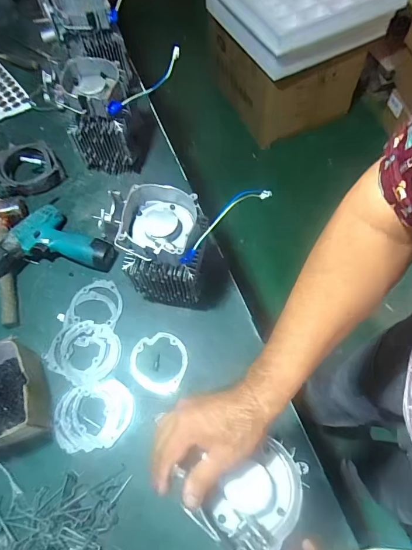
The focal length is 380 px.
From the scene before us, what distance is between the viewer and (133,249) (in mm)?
537

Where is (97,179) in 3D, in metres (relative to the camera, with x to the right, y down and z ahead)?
(-0.242, -0.212, 0.836)

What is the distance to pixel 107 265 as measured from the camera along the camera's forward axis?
0.71 m

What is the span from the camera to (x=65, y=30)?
30.31 inches

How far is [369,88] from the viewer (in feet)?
6.06

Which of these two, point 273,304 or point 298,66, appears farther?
point 273,304

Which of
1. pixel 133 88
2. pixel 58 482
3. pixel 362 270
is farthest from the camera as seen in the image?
pixel 133 88

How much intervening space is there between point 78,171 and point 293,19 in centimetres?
89.7

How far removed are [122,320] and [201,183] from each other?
122.9 centimetres

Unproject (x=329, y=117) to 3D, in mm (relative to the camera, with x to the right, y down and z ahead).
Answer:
(627, -802, 1944)

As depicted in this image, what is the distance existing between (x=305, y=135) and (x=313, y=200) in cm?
30.5

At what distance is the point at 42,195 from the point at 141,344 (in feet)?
1.37

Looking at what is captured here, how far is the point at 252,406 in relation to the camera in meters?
0.38

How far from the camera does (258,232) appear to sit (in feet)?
5.64

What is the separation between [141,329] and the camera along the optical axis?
0.68 meters

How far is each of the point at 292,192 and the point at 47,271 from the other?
1361 millimetres

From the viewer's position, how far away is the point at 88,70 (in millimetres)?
712

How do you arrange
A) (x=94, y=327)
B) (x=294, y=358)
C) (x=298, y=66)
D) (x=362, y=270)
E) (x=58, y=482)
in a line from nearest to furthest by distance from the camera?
(x=362, y=270) < (x=294, y=358) < (x=58, y=482) < (x=94, y=327) < (x=298, y=66)

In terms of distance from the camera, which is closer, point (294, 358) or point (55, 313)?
point (294, 358)

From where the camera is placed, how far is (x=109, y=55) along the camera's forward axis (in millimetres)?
844

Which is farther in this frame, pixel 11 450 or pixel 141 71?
pixel 141 71

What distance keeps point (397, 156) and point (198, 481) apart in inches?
13.73

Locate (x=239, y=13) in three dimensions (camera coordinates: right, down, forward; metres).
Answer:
(0.113, -0.898, 1.309)
